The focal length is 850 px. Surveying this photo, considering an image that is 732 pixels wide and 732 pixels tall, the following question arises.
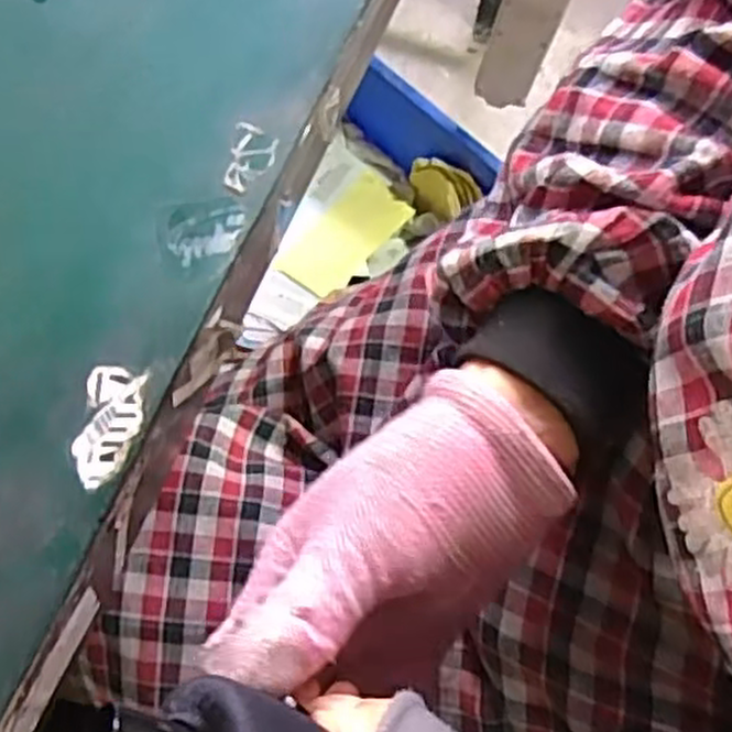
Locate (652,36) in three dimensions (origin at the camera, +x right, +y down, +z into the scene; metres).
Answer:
(0.113, -0.131, 0.346)

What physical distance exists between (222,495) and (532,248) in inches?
7.76

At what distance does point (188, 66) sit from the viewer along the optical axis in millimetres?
345

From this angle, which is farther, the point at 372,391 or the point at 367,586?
the point at 372,391

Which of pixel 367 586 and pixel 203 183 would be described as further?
pixel 203 183

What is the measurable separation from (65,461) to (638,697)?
221 millimetres

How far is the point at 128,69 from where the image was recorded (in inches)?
13.52

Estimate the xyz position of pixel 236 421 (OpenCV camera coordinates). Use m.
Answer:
(-0.067, 0.028, 0.434)

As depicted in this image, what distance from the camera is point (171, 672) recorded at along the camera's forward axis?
14.94 inches

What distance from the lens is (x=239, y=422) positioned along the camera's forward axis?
0.436 meters

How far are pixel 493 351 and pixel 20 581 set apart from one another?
0.569ft

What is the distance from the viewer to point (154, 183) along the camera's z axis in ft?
1.068

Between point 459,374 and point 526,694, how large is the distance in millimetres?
143

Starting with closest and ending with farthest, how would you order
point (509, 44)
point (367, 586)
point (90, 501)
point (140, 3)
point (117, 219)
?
point (367, 586) → point (90, 501) → point (117, 219) → point (140, 3) → point (509, 44)

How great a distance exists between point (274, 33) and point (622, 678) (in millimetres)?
287

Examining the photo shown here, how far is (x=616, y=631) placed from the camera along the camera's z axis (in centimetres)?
31.5

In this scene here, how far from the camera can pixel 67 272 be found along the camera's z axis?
1.026ft

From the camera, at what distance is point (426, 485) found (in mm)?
257

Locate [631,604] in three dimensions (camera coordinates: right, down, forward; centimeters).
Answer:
(9.4, 8.5, 31.1)

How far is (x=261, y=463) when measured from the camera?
1.400 feet

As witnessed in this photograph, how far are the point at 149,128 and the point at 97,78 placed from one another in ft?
0.113

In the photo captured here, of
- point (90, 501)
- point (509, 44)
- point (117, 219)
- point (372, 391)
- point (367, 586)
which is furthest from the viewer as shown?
point (509, 44)

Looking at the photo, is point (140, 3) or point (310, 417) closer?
point (140, 3)
